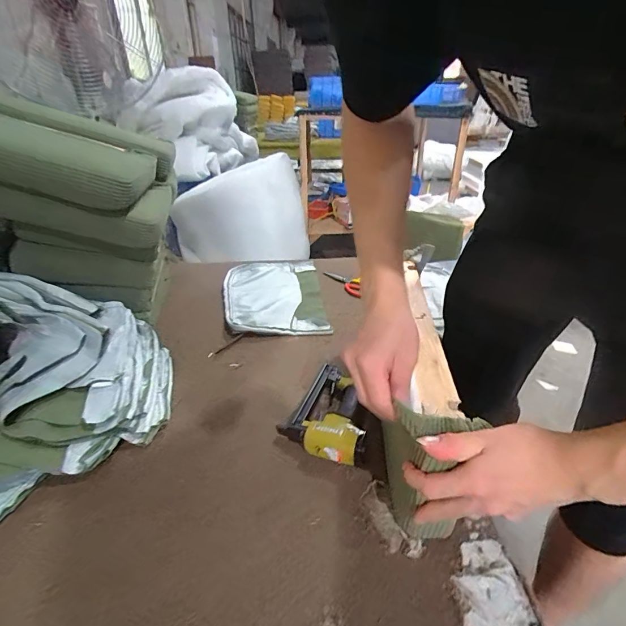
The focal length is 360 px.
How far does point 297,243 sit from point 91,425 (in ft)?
4.371

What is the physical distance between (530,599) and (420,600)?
0.121 m

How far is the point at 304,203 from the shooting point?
5.964 feet

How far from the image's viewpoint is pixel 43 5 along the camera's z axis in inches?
53.29

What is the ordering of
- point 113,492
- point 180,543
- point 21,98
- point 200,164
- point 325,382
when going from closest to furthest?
point 180,543, point 113,492, point 325,382, point 21,98, point 200,164

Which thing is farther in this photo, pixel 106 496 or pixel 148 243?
pixel 148 243

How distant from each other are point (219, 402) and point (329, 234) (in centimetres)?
140.4

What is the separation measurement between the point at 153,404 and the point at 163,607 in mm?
293

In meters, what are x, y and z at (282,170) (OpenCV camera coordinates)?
(-0.147, -0.683, 1.737)

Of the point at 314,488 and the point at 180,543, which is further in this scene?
the point at 314,488

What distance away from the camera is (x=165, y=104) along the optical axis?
174.5cm

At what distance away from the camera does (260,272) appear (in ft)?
3.627

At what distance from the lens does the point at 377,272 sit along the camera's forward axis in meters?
0.391

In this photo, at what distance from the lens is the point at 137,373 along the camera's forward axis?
0.623 m

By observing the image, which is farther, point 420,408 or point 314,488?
point 314,488

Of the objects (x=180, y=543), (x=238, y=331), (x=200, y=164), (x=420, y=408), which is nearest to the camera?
(x=420, y=408)

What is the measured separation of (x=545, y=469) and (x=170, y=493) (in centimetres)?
46.0

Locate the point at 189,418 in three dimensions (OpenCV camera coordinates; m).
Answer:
(-0.213, 0.182, 0.626)

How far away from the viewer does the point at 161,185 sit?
29.63 inches

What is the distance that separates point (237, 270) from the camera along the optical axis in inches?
43.74

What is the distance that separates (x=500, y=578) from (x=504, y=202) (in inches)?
18.11

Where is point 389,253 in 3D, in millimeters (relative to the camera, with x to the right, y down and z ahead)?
(82, -63, 387)

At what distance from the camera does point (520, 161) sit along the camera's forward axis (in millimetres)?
469
